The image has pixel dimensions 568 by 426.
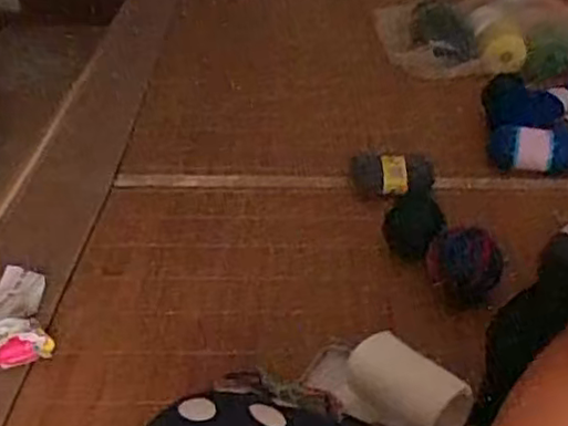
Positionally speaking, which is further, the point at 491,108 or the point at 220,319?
the point at 491,108

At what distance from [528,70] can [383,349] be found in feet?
2.353

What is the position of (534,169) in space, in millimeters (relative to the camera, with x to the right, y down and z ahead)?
(342, -59, 966)

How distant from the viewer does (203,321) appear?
2.465 ft

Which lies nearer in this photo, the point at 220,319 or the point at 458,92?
the point at 220,319

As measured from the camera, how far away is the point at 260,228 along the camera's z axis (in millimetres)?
909

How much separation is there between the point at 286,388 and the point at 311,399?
2.3 centimetres

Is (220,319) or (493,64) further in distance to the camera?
(493,64)

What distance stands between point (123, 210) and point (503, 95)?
631mm

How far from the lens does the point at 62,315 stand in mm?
715

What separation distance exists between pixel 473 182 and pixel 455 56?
1.140 feet

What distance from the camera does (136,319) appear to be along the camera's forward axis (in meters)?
0.742

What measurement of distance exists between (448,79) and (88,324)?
773mm

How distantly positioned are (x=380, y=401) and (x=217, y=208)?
1.326 ft

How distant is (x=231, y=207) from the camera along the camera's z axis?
2.972 ft

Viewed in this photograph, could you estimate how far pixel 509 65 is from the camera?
1.254 metres

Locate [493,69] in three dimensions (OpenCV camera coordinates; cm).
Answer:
(37.0, -25.5, 125.4)

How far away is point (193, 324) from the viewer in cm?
74.7

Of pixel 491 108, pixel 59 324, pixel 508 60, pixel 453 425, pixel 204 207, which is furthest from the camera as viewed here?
pixel 508 60

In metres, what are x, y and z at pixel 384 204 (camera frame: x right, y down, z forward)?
(0.127, -0.011, 0.898)

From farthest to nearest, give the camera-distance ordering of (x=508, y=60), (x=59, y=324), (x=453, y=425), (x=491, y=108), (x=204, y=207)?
(x=508, y=60) → (x=491, y=108) → (x=204, y=207) → (x=59, y=324) → (x=453, y=425)

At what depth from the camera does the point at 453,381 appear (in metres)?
0.583

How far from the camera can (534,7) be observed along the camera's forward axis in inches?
49.42
